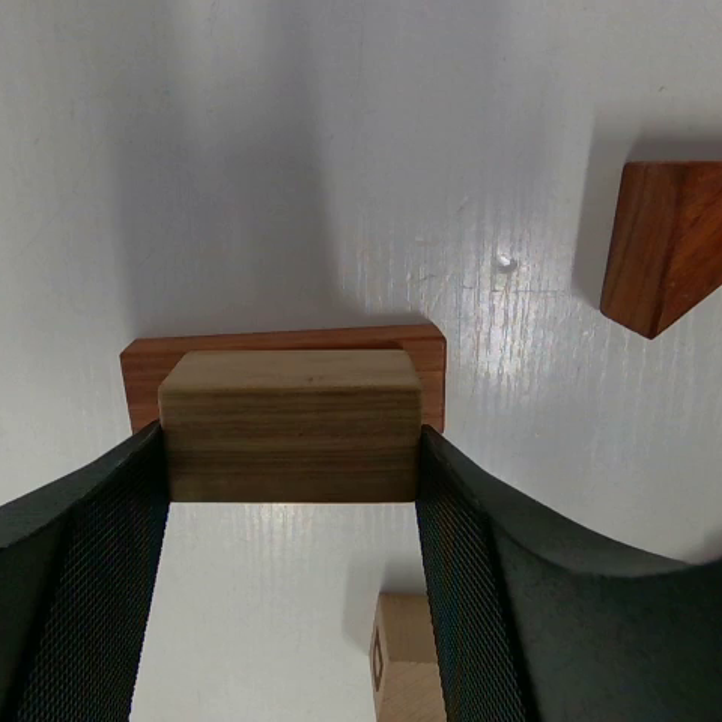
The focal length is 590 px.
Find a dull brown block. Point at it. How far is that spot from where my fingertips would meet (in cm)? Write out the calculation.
Where the fingertips would meet: at (293, 435), depth ≈ 14.9 cm
Dull brown block: at (695, 221), depth ≈ 13.4 cm
Ahead = object depth - fingertip depth = 13.4 - 14.9 = -1.5 cm
Right of the fingertips ≈ 9.3 cm
Down from the fingertips ≈ -5.1 cm
Straight-line distance = sqrt(ahead^2 + right^2 + down^2) = sqrt((-1.5)^2 + 9.3^2 + (-5.1)^2) = 10.7 cm
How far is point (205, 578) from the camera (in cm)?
20.2
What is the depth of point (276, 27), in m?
0.146
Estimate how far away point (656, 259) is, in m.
0.142
